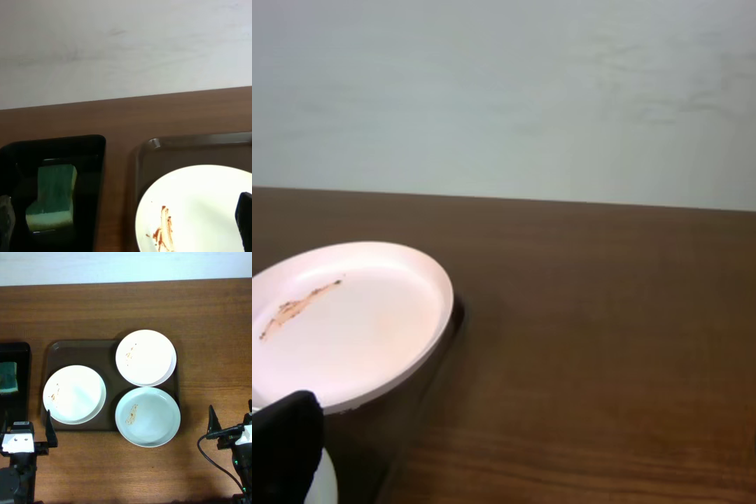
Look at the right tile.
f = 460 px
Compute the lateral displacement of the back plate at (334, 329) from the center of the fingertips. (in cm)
The lateral move that lines the hand up with the back plate at (334, 329) is 16.8 cm to the left.
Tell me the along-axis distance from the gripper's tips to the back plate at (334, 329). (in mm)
The remaining forward travel before the fingers are even with the back plate at (334, 329) is 236 mm.
